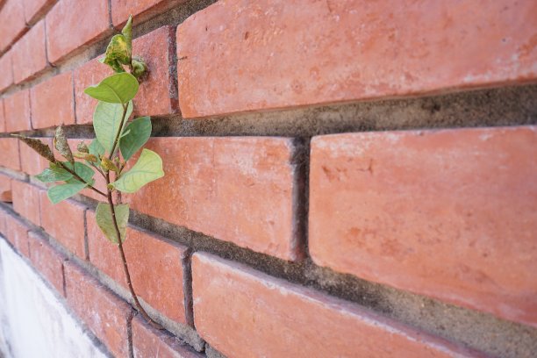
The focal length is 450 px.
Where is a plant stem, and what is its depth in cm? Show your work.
Pixel: (124, 260)
Edges: (106, 172), (153, 326)
Span in pixels = √((153 − 106)² + (326 − 172)²) = 161 px
True span ≈ 14.8 cm
Distance = focal length × true span / span in pixels = 450 × 14.8 / 161 = 41.4 cm
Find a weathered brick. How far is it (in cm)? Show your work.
Pixel: (226, 189)
Edges: (147, 147), (291, 209)
Span in pixels = √((291 − 147)² + (209 − 147)²) = 157 px
True span ≈ 11.3 cm
Distance = focal length × true span / span in pixels = 450 × 11.3 / 157 = 32.4 cm
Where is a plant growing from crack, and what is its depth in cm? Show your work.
Pixel: (108, 148)
Edges: (129, 19), (137, 309)
Span in pixels = √((137 − 129)² + (309 − 19)²) = 290 px
True span ≈ 24.3 cm
Distance = focal length × true span / span in pixels = 450 × 24.3 / 290 = 37.7 cm
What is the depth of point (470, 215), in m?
0.223
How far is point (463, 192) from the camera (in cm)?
22.4
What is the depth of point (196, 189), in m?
0.349
